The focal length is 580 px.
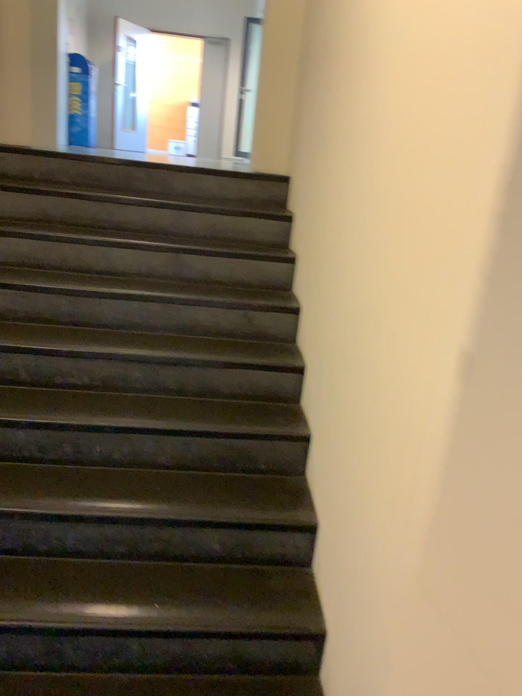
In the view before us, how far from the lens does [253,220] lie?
2.93 m

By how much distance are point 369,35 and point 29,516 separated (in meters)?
1.72

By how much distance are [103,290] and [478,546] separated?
2376 millimetres

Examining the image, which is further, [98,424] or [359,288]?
[98,424]

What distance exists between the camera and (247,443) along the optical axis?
2033 millimetres

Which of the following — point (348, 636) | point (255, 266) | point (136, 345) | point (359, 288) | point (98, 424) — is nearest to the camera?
point (348, 636)

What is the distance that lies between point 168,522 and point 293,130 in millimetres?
2122

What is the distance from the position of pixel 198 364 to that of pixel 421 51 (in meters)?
1.38

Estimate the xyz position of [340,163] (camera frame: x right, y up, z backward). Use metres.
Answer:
(0.26, 0.57, -1.85)

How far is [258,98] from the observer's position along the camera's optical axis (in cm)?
326

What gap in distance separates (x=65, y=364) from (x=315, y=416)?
3.20ft

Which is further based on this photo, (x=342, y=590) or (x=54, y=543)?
(x=54, y=543)

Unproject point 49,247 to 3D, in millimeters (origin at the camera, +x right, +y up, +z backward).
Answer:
(-941, 415, -2570)

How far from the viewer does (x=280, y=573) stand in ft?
5.98

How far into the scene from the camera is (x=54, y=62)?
344cm

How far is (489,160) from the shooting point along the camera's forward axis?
89 cm

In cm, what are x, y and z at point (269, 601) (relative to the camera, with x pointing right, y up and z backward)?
(3, -77, -170)

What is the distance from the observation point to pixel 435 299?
1033 mm

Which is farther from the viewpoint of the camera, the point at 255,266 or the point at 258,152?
the point at 258,152

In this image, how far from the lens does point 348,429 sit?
1522mm

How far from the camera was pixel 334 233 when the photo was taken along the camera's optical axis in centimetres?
185

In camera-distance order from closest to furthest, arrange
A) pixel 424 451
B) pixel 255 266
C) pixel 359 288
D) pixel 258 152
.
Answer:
1. pixel 424 451
2. pixel 359 288
3. pixel 255 266
4. pixel 258 152

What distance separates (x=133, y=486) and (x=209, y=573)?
37cm
